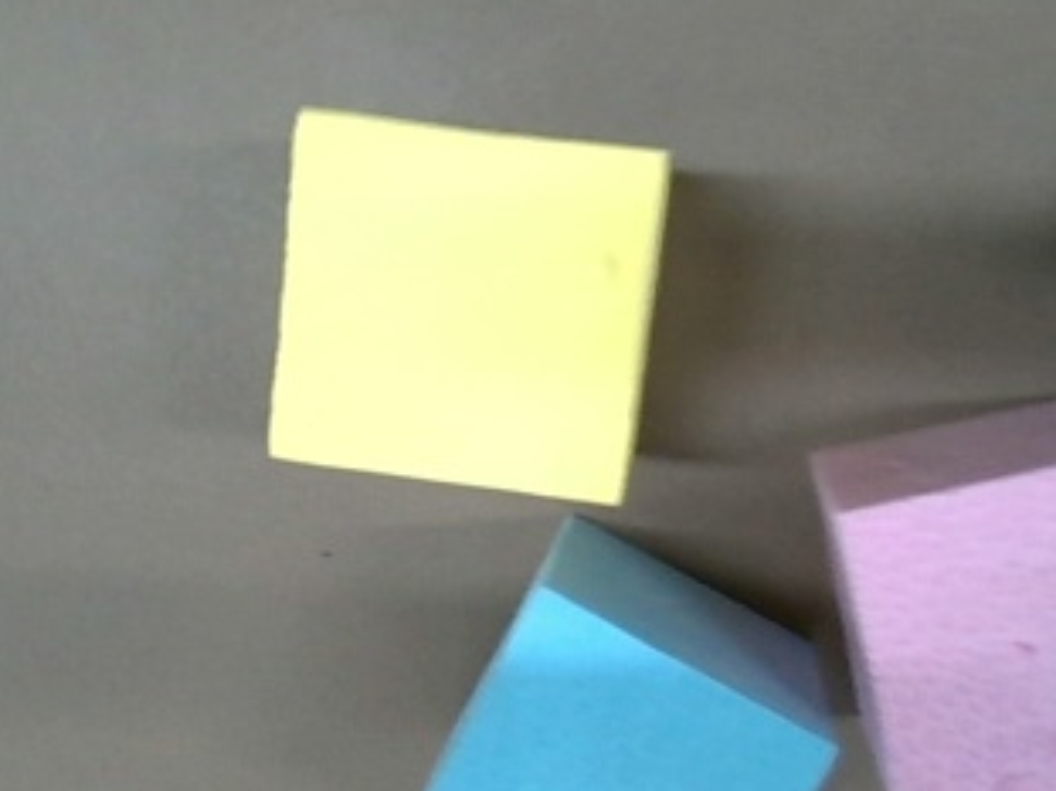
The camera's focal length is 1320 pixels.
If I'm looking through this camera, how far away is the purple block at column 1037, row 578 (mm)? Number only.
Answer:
214
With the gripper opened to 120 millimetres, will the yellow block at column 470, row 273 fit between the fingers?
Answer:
Yes
